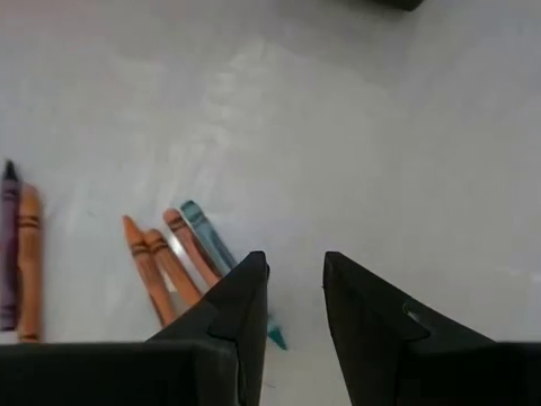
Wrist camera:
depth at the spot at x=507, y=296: 200 mm
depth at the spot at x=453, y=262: 203 mm
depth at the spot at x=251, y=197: 205 mm
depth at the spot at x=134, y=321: 185 mm
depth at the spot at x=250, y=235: 200 mm
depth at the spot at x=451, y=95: 228 mm
